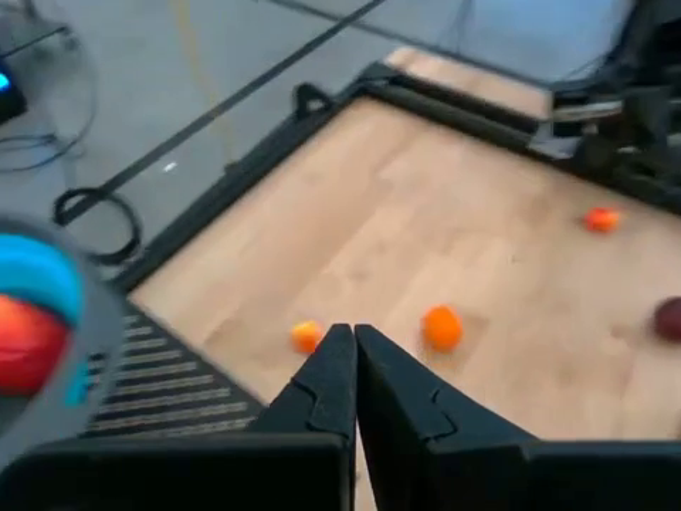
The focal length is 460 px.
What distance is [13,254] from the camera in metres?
0.30

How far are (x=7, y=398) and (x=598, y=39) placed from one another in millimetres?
3314

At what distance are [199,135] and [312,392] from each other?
2.20 m

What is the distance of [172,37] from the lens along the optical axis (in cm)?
266.0

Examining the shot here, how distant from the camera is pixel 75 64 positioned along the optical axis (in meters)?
2.45

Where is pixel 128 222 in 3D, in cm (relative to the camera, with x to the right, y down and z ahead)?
(-81.9, -12.9, 171.2)

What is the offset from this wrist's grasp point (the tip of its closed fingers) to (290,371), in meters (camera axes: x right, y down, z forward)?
(-0.055, 0.099, 0.360)

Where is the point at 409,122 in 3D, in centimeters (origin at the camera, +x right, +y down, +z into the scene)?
(10.9, -21.2, 74.7)

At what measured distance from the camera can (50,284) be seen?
0.30 meters

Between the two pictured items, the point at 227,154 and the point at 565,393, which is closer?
the point at 565,393

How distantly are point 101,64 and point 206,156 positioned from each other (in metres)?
1.07

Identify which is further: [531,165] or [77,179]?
[77,179]

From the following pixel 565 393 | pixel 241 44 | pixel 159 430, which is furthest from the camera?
pixel 241 44

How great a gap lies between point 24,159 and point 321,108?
184.5cm

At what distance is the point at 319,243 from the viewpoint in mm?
581

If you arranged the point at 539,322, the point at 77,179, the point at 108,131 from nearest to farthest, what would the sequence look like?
the point at 539,322
the point at 77,179
the point at 108,131

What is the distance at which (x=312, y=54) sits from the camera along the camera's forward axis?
2.58 meters

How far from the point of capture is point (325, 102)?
72.9 cm

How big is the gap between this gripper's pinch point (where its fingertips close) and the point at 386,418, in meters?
0.04

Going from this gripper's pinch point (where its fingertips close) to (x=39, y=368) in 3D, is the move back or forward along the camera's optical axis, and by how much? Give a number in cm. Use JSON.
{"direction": "forward", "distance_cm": 16.0}

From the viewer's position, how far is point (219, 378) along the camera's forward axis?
319 mm

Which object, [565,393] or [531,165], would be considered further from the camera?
[531,165]

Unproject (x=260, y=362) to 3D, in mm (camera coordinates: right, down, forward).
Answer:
(-84, 112, 473)

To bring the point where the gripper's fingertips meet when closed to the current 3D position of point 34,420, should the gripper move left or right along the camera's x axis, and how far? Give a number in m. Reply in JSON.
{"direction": "left", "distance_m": 0.153}

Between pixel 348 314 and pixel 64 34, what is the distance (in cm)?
297.9

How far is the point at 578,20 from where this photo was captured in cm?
291.8

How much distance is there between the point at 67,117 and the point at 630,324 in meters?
2.44
